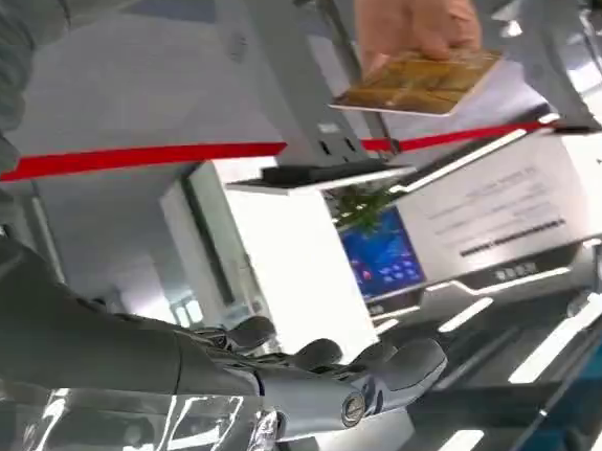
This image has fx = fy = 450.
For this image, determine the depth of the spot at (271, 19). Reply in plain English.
The spot at (271, 19) sits 1348mm from the camera.
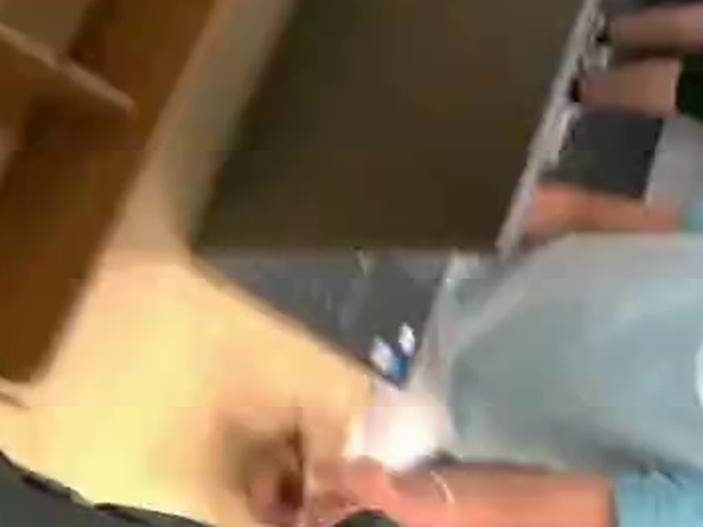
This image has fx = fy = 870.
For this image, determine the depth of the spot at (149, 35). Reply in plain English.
The spot at (149, 35) sits 312mm from the camera.
